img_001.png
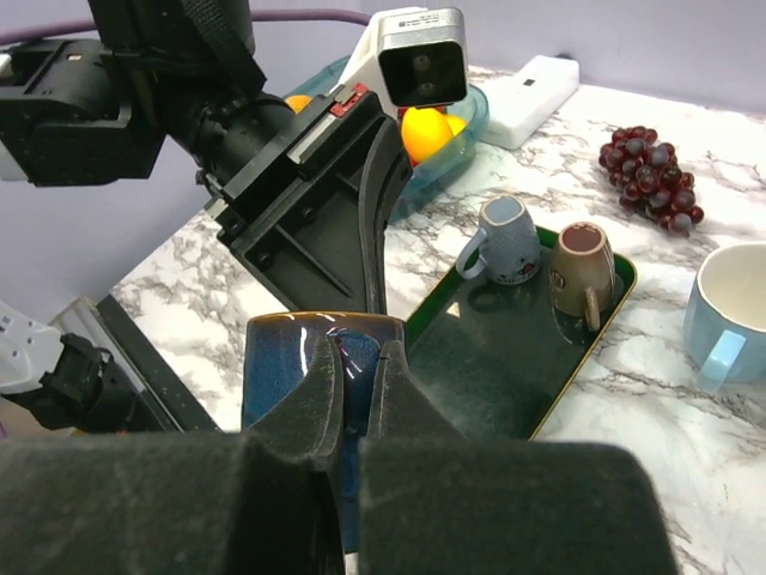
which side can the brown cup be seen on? Right.
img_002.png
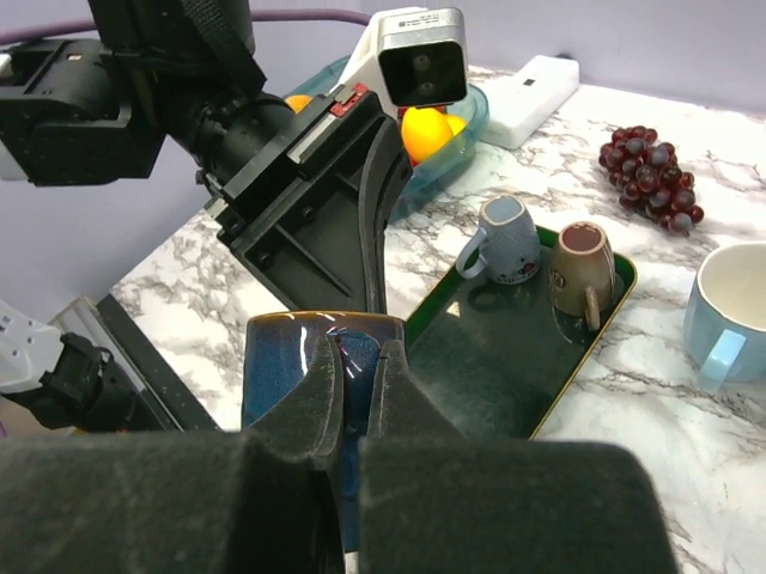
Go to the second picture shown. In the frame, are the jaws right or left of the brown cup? Left.
